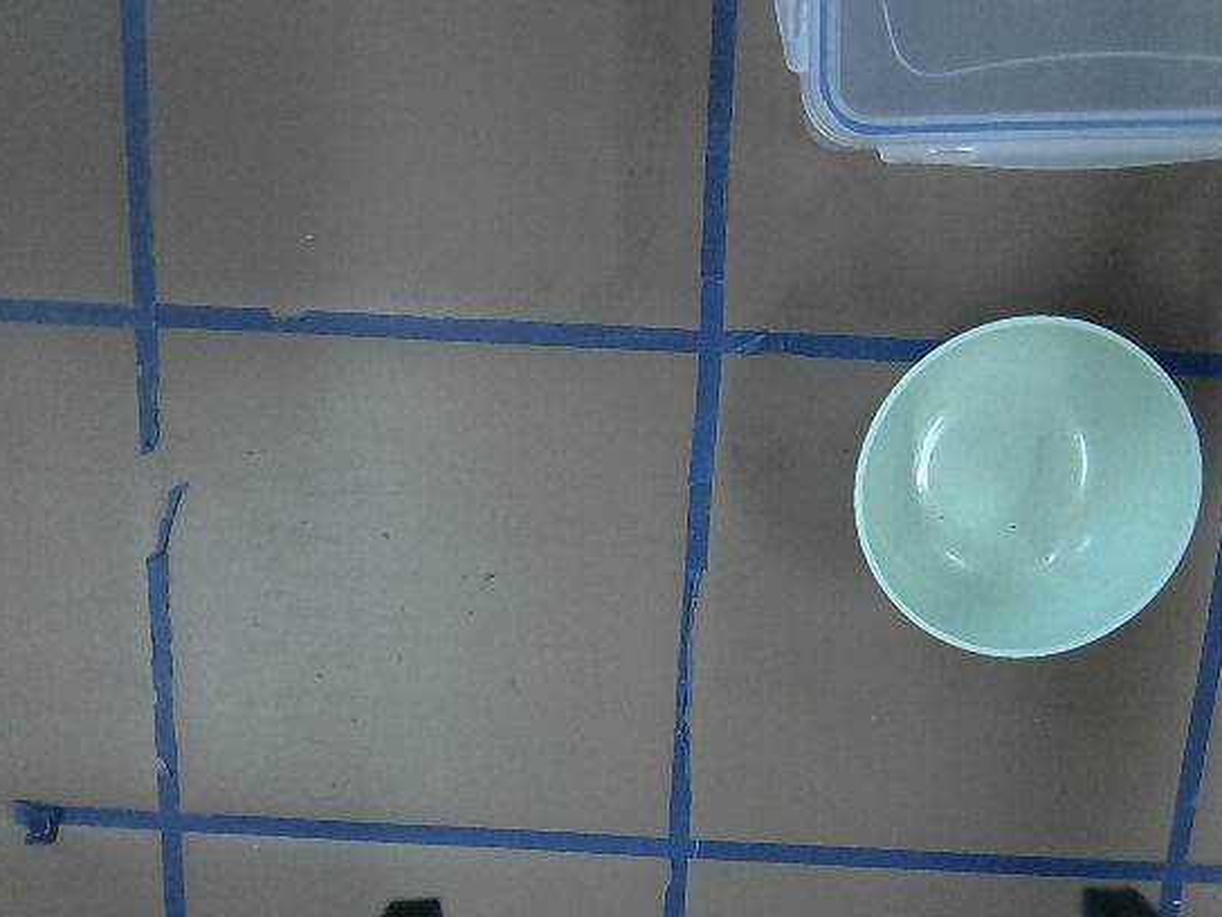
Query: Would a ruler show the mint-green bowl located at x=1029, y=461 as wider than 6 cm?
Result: yes
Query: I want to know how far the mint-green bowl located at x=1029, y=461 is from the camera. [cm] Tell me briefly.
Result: Roughly 45.8 cm from the viewpoint.
